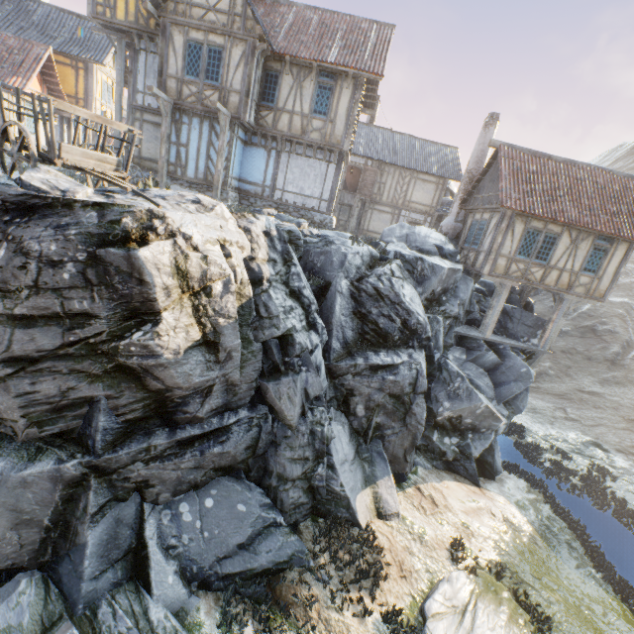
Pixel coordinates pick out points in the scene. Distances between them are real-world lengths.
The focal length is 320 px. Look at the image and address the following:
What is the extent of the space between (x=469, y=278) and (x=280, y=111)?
40.7 ft

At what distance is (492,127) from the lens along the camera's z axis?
17109 millimetres

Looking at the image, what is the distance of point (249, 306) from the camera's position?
24.1 feet

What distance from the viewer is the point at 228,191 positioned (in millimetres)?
14977

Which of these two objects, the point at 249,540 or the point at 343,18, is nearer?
the point at 249,540

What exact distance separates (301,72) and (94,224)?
13471 millimetres

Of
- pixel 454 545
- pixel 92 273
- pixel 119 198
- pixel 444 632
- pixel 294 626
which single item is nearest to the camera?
pixel 92 273

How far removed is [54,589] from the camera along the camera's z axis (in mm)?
5863

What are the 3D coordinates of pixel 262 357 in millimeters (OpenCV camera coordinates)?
(-1368, 998, 7887)

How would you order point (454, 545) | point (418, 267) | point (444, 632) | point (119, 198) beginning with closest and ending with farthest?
point (119, 198) → point (444, 632) → point (454, 545) → point (418, 267)

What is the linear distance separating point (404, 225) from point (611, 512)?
1782cm

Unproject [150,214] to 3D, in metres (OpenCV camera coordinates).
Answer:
(-2.81, -1.72, 5.33)

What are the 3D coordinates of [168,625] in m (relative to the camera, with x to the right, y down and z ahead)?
(-2.79, 5.82, 5.98)

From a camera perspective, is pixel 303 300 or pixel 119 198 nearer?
pixel 119 198

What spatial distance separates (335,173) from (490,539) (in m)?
16.3

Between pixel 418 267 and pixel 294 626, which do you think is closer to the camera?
pixel 294 626

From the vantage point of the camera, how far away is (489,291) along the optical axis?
19641 millimetres

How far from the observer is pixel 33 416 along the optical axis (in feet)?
17.8

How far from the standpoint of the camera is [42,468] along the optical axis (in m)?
5.40

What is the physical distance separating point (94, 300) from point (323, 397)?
20.0 ft

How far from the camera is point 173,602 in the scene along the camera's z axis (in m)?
6.39

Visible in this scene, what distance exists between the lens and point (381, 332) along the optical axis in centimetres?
1150

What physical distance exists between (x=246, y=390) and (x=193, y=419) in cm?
133
